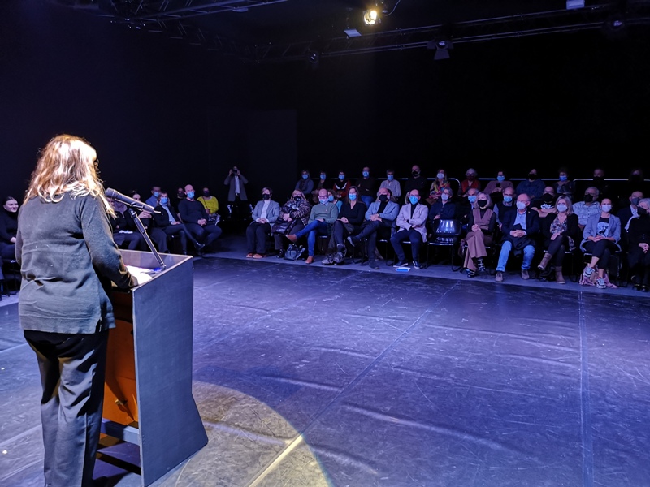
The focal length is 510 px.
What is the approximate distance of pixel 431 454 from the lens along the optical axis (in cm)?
262

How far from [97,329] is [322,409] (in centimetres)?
158

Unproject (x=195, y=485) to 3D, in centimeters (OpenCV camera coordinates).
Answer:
(-59, 111, 232)

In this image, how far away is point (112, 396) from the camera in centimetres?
259

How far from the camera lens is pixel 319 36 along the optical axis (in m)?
11.1

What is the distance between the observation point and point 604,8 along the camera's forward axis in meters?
7.93

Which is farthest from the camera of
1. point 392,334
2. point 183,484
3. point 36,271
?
point 392,334

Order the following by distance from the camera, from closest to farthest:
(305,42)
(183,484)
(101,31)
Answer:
(183,484) → (101,31) → (305,42)

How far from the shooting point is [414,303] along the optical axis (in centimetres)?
564

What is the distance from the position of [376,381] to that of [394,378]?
0.14m

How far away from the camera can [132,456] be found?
2604mm

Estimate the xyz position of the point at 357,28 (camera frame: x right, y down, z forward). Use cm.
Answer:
(64, -419, 992)

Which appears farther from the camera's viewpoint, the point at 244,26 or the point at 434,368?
the point at 244,26

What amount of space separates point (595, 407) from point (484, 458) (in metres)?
1.06

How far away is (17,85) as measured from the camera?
761cm

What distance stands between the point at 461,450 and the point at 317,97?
10.6 metres

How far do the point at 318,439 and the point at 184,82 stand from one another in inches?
380

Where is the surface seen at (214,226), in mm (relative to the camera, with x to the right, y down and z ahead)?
(-1952, -310, 9023)

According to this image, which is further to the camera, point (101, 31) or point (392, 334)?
point (101, 31)

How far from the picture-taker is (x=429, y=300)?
5.79 m

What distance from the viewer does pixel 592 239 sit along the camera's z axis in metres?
6.75

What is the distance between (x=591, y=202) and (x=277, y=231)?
16.3 feet

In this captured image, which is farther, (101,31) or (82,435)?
(101,31)
